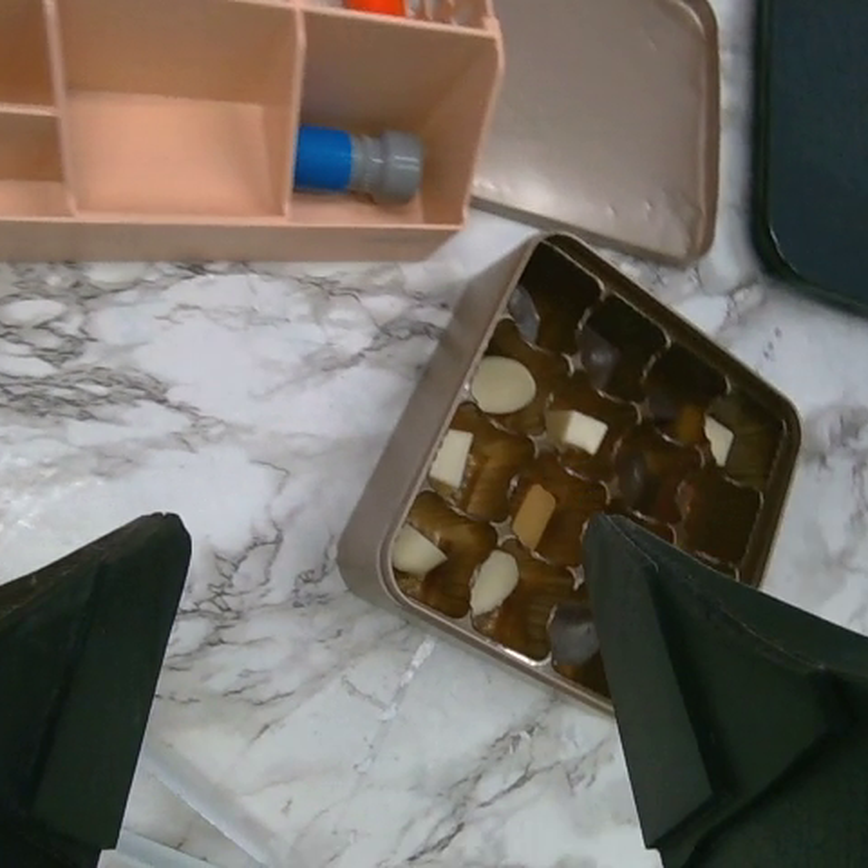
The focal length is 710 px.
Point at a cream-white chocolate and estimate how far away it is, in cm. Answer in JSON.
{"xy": [447, 471], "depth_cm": 31.8}
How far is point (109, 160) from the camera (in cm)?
28.0
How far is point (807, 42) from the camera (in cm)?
49.5
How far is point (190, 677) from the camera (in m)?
0.294
